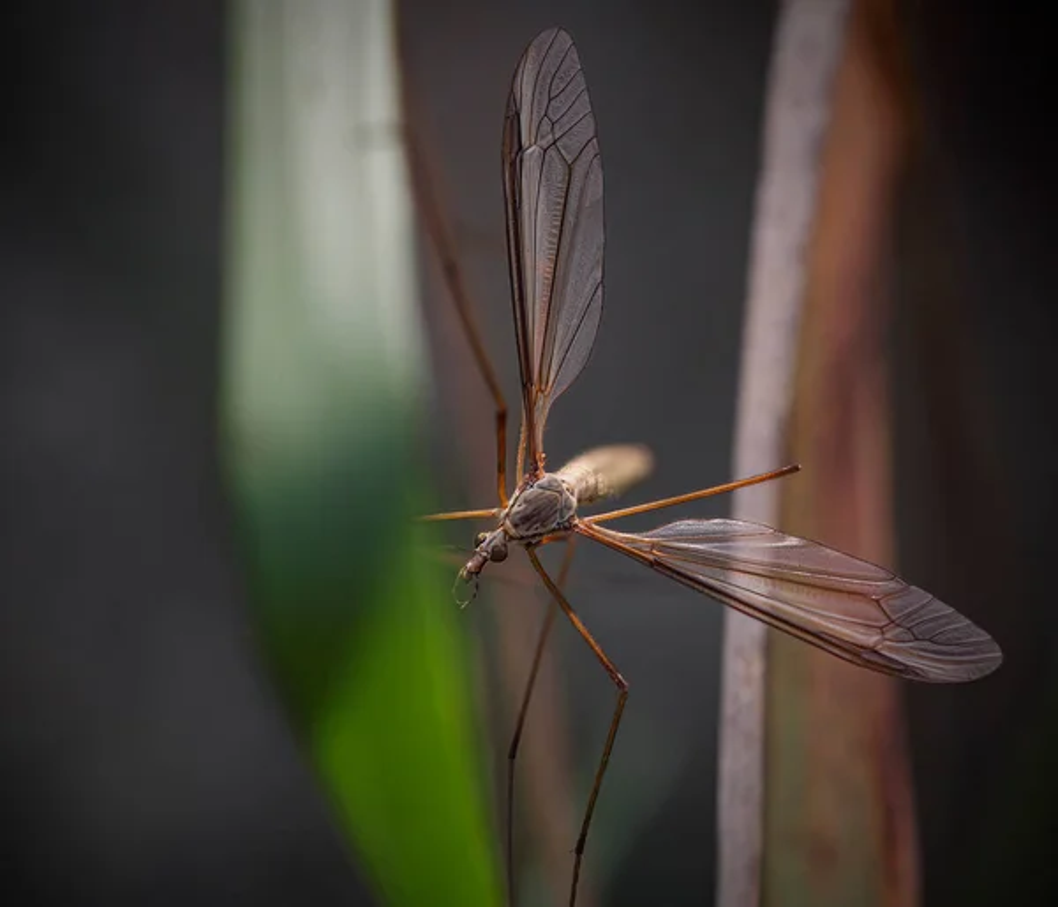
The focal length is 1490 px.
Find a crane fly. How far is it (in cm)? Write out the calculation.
Location: (688, 544)
Opposite edges: (413, 156), (907, 678)
Apparent size = sqrt((907 - 413)^2 + (678 - 156)^2) = 719 px
Physical size ≈ 3.5 cm
Distance = focal length * physical size / apparent size = 1490 * 3.5 / 719 = 7.3 cm
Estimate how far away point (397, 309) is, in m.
0.069
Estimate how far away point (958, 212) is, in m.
0.103
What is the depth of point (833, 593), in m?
0.071
